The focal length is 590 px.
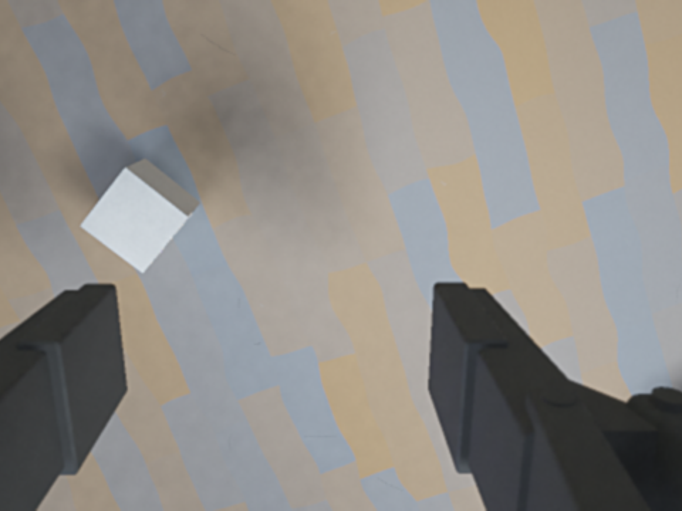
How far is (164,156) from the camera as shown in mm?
177

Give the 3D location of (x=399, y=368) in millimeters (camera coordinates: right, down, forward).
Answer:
(20, 38, 201)

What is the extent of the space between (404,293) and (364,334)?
19mm

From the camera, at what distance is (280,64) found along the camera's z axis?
172mm

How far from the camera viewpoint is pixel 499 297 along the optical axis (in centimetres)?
19.6

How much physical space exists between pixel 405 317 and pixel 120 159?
0.337 feet

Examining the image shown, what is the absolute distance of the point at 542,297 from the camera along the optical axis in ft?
0.647

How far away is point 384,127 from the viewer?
0.179 m

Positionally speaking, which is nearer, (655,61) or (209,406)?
(655,61)

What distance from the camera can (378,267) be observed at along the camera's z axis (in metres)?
0.191

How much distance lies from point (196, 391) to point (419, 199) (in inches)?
3.85

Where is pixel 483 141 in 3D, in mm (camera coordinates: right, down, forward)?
(43, -35, 182)

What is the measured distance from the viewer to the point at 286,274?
190 mm

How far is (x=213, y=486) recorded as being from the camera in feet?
0.689

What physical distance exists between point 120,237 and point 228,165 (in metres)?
0.039

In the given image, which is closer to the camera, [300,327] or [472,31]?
[472,31]
